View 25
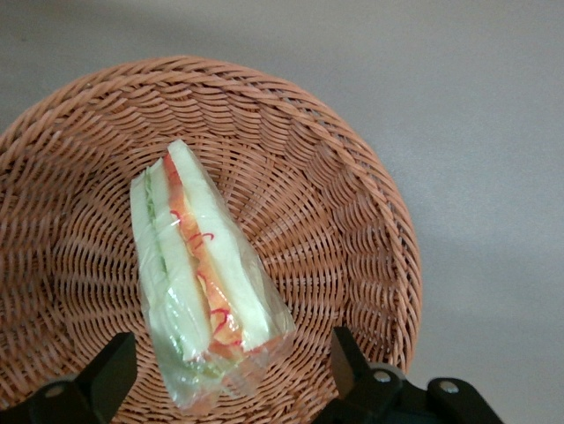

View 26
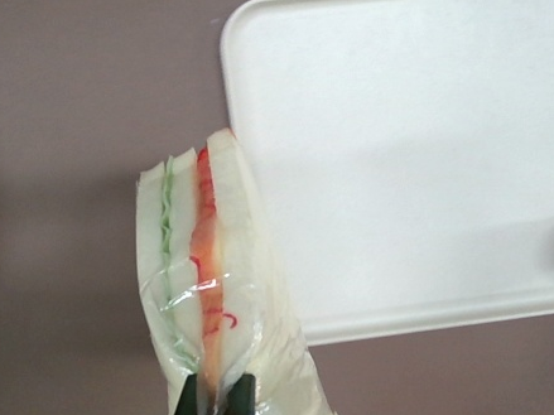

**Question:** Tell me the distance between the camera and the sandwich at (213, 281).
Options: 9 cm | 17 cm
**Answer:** 17 cm

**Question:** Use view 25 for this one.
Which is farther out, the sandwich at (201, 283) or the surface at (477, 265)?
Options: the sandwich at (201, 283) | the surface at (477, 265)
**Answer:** the surface at (477, 265)

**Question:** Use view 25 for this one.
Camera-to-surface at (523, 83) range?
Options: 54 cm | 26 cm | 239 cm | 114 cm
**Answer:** 26 cm

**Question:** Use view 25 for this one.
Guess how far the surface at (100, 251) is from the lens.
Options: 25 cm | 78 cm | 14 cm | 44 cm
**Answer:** 25 cm

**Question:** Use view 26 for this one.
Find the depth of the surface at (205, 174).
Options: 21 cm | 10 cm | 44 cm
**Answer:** 21 cm

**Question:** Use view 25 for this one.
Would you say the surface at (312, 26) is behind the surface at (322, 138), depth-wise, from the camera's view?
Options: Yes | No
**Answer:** Yes

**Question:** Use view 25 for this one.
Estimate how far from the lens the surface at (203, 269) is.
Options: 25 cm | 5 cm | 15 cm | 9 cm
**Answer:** 15 cm

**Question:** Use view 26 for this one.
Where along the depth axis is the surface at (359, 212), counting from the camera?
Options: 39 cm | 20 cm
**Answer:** 39 cm

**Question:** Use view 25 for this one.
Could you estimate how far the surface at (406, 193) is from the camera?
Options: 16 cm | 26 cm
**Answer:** 26 cm

